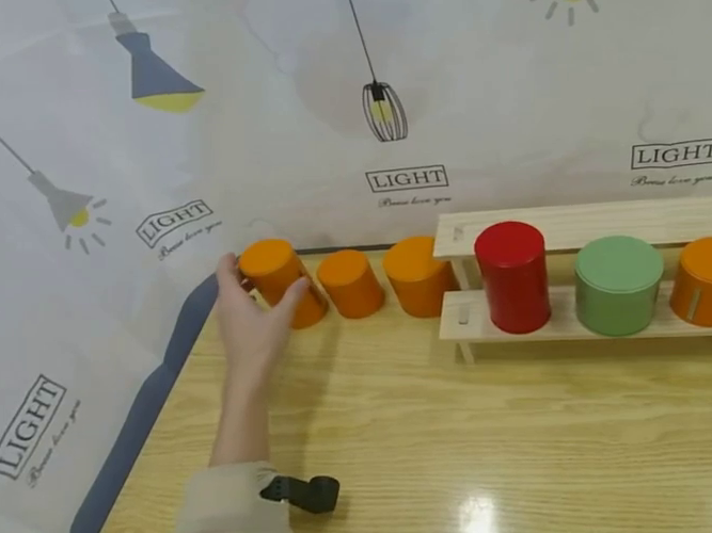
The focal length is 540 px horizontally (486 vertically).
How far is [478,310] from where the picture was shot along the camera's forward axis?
1.714ft

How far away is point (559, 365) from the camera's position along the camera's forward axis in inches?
19.79

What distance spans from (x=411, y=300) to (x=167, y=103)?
32.5cm

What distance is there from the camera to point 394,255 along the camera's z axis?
0.58 metres

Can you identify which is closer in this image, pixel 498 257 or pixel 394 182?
pixel 498 257

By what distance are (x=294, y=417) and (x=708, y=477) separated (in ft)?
1.28

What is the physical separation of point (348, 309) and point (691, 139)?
42.2 cm

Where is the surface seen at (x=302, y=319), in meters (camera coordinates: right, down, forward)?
(-0.060, 0.069, 0.646)

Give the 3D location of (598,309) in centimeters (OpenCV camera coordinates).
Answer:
(21.3, 4.2, 44.4)

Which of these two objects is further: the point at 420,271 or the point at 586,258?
the point at 420,271

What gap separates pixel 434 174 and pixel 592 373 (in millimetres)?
296

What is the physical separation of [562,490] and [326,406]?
0.821ft

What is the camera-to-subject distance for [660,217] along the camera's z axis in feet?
1.52

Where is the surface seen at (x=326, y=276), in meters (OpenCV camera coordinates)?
(-0.031, 0.012, 0.617)

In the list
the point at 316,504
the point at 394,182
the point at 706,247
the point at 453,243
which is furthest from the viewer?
the point at 394,182

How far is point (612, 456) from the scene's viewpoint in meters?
0.43

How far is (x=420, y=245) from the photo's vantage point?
0.56 metres

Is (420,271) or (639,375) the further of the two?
(420,271)

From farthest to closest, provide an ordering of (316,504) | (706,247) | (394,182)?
(394,182) > (316,504) > (706,247)

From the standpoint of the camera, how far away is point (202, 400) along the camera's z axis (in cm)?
63.6

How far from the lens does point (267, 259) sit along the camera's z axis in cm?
59.5

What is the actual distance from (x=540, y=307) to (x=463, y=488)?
0.623ft

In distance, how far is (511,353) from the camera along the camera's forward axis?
0.52m
